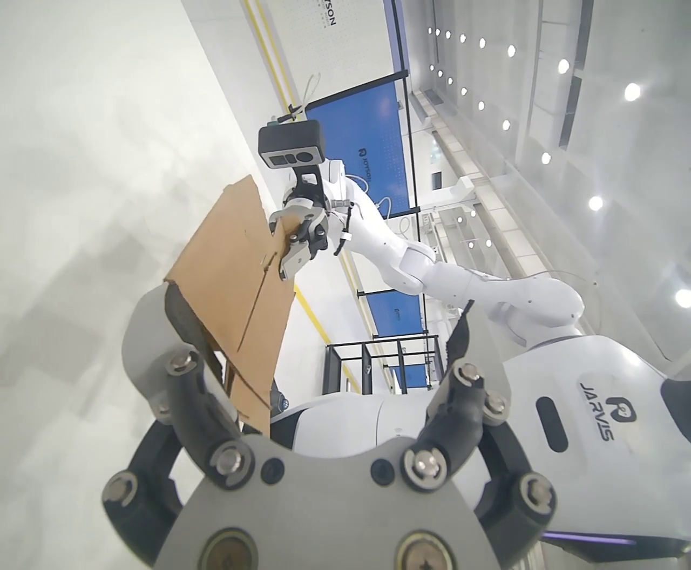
| the surface at <610, 372> z distance from camera | 1.0 feet. |
| the surface at <594, 269> / the surface at <466, 242> distance | 7.9 feet. |
| nearer item, the surface at <500, 123> vs the surface at <120, 294> | The surface at <120, 294>. |
| d(the surface at <577, 151>, the surface at <368, 13>) | 11.7 feet. |
| the surface at <577, 151> to the surface at <368, 13> depth separation | 4.7 feet. |
| the surface at <610, 372> to the surface at <500, 123> straight line | 20.2 feet. |
| the surface at <466, 242> vs the surface at <594, 269> farther | The surface at <466, 242>. |
